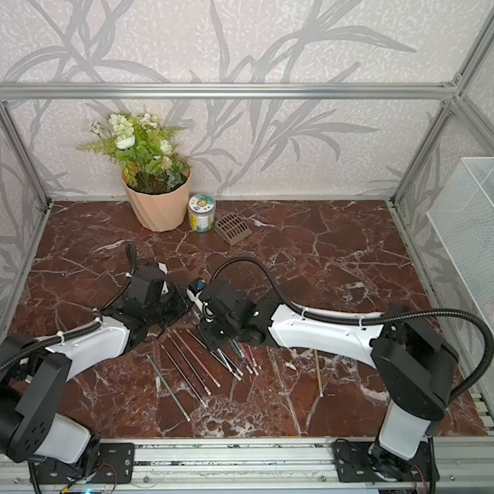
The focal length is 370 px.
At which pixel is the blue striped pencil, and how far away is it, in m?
(195, 375), 0.865 m
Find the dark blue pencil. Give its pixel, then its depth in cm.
(181, 374), 86.6 cm
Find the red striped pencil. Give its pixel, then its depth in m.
(197, 359), 0.887 m
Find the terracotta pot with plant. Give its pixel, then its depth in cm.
(156, 179), 105.9 cm
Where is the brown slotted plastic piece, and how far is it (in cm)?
(232, 228), 112.4 cm
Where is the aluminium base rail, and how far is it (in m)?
(456, 461), 0.764 m
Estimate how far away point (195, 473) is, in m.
0.742
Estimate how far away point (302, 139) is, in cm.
110.6
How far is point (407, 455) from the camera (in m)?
0.617
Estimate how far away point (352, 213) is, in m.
1.202
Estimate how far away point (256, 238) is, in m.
1.137
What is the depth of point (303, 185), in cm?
124.2
